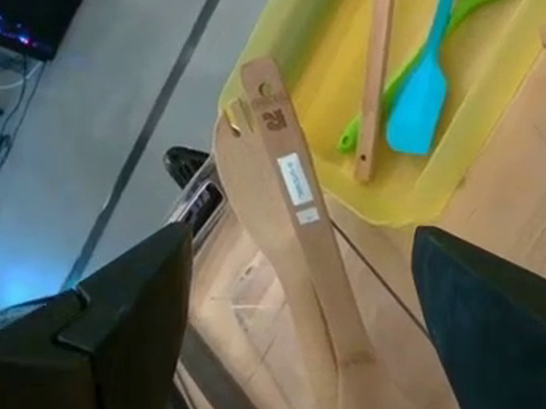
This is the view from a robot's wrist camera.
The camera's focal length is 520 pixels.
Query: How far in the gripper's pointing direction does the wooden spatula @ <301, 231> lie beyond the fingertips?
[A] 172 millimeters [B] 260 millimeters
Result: [A] 172 millimeters
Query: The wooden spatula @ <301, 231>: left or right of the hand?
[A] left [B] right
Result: [B] right
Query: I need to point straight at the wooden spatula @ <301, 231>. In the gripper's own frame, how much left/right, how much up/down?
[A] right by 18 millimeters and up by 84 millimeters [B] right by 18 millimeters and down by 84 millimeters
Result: [B] right by 18 millimeters and down by 84 millimeters
